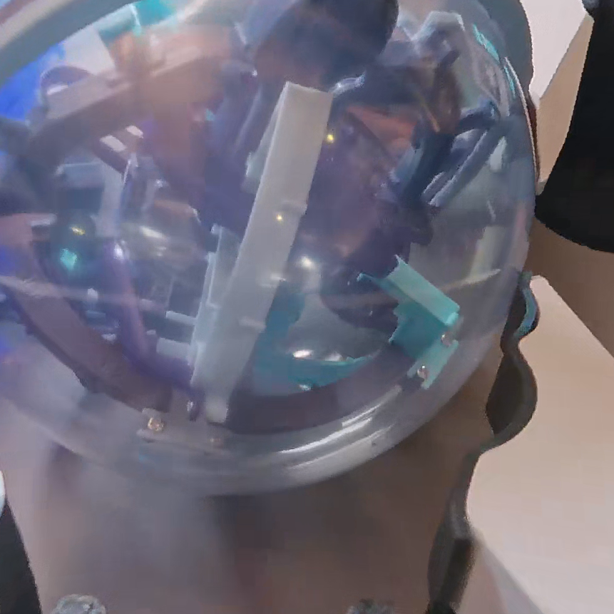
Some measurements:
**Question:** i need the depth for the spot at (565,472)
[a] 3.2 inches [b] 2.0 inches [c] 5.2 inches
**Answer:** a

**Question:** How far off is the spot at (466,450) from whoever took this picture?
[a] 4.6 inches [b] 9.2 inches
**Answer:** b

**Question:** Find which of the spot at (157,498) and the spot at (407,361) lies farther from the camera.
[a] the spot at (407,361) [b] the spot at (157,498)
**Answer:** b

